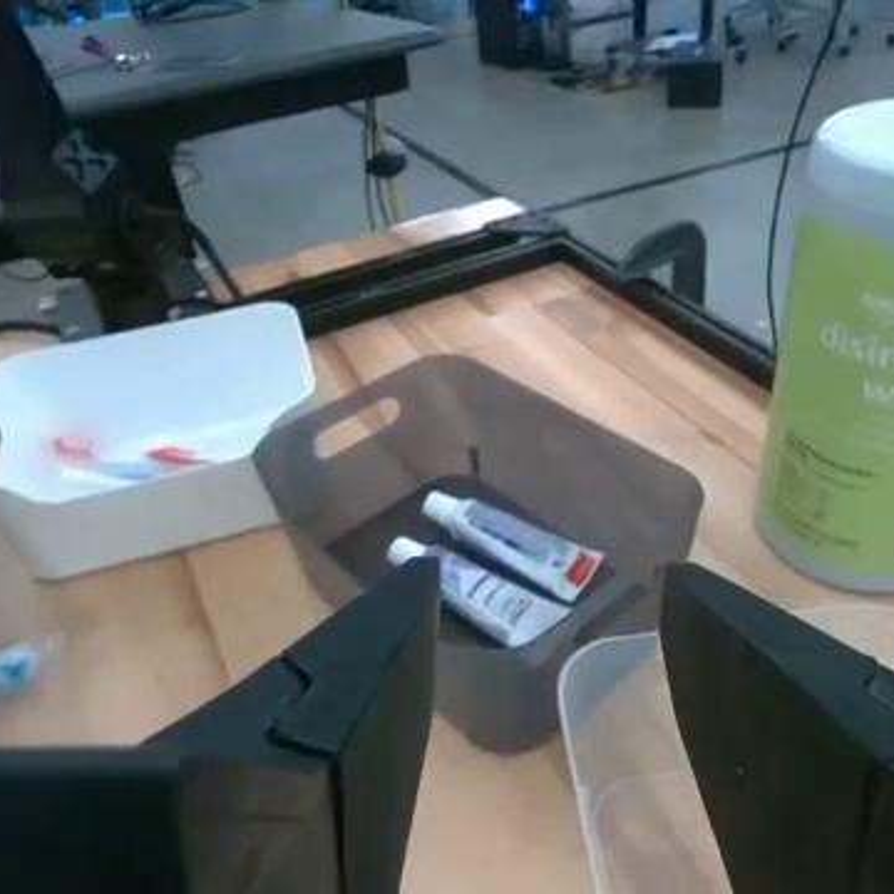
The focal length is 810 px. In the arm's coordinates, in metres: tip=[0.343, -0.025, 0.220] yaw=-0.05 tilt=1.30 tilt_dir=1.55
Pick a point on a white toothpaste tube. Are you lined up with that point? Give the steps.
White toothpaste tube: at (555, 562)
Going straight down, the gripper lands: below the picture
Error right in the picture ~ 0.001 m
Error up in the picture ~ 0.232 m
Picture right, in the arm's axes = (cos(yaw), sin(yaw)) = (cos(-0.05), sin(-0.05)) = (0.999, -0.050)
Picture up, in the arm's axes = (-sin(yaw), cos(yaw)) = (0.050, 0.999)
Move = error right * picture right + error up * picture up = 0.001 * (0.999, -0.050) + 0.232 * (0.050, 0.999) = (0.013, 0.232) m
Target = tip + move = (0.343, -0.025) + (0.013, 0.232) = (0.356, 0.207) m
Distance to move = sqrt(0.013**2 + 0.232**2) = 0.232 m
Lined up (within 0.02 m)? 0.232 >= 0.02, so no
